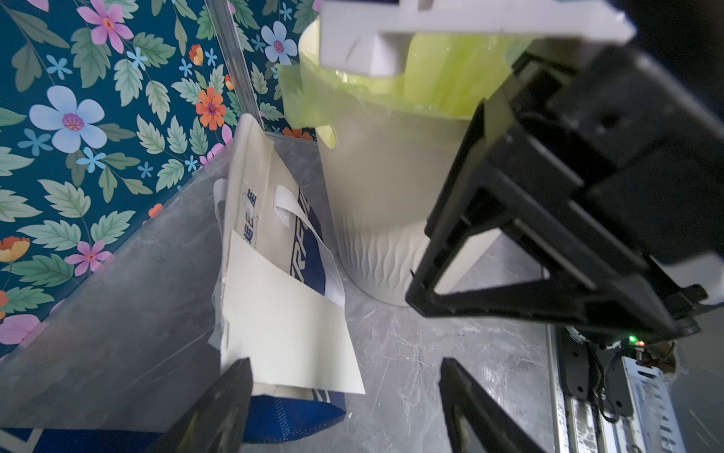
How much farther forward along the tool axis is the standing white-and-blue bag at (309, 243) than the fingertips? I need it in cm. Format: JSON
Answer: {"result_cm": 16.7}
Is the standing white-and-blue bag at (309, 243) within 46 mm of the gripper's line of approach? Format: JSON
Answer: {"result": false}
